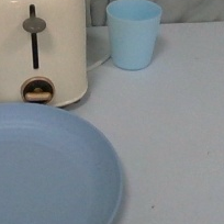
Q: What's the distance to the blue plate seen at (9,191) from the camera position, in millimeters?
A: about 433 mm
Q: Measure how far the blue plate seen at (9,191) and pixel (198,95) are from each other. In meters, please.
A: about 0.282 m
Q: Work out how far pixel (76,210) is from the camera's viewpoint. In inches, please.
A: about 16.5 in
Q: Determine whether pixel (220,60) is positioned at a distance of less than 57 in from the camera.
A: yes
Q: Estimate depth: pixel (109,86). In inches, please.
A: about 23.5 in
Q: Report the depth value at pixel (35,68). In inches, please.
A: about 19.2 in
